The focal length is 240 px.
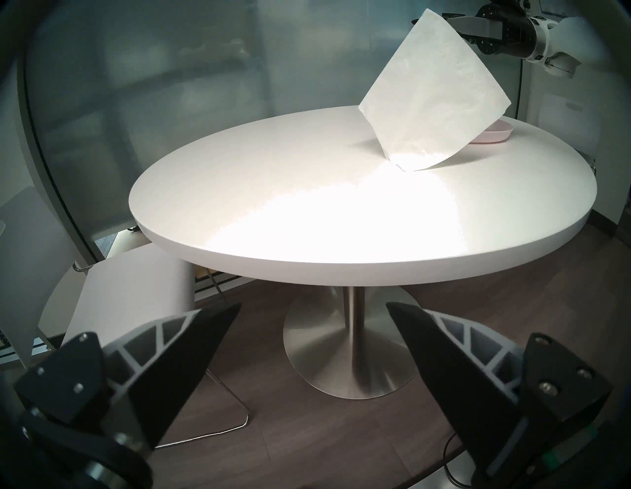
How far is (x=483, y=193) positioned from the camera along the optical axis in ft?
0.727

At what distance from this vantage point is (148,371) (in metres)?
0.063

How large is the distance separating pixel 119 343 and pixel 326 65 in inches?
44.13

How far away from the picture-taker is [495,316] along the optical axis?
3.002 ft

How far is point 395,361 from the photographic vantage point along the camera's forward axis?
2.680 feet

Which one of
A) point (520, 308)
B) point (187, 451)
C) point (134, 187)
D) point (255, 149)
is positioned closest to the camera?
point (134, 187)

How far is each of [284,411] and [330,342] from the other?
0.956 ft

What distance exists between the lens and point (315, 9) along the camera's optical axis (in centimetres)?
76.4

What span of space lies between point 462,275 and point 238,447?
2.751 feet

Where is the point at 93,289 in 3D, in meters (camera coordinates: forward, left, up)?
(0.594, 0.640, -0.135)

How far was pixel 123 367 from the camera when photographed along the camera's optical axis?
0.064 metres

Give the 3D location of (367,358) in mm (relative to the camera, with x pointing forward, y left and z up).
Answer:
(838, -192, -418)

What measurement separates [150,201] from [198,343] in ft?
0.971

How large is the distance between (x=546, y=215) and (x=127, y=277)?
34.07 inches

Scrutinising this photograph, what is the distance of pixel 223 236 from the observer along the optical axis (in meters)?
0.209

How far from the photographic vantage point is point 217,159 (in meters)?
0.435

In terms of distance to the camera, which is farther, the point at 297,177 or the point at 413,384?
the point at 413,384

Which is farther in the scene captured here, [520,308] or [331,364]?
[520,308]

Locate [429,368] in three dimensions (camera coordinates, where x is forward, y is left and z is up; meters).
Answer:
(0.081, -0.042, -0.045)

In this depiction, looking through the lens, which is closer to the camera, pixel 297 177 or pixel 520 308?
pixel 297 177

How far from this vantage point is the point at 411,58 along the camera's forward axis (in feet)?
0.812

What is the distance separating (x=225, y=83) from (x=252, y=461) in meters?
1.251

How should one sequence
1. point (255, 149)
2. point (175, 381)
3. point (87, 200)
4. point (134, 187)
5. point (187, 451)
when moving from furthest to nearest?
1. point (87, 200)
2. point (187, 451)
3. point (255, 149)
4. point (134, 187)
5. point (175, 381)
